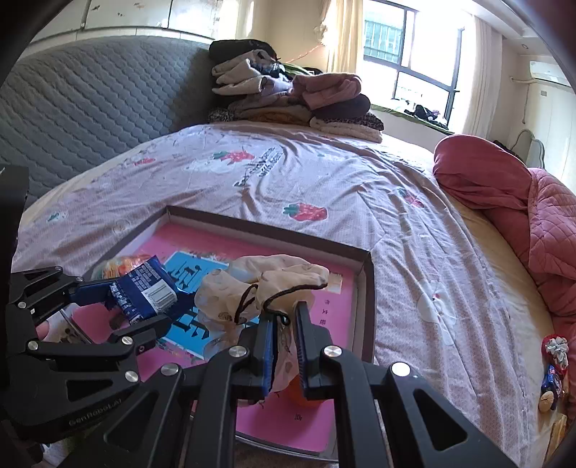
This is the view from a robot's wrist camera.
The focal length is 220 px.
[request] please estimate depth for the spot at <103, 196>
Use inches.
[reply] roughly 14.1 inches
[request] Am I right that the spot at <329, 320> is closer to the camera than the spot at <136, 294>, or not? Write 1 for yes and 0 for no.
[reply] 0
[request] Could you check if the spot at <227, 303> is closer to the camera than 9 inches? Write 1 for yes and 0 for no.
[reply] 1
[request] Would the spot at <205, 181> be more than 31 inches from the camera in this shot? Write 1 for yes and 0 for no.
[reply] 0
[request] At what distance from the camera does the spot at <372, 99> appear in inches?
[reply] roughly 86.6 inches
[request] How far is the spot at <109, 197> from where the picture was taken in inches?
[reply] roughly 14.0 inches
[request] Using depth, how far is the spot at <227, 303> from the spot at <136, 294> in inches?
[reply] roughly 3.3 inches
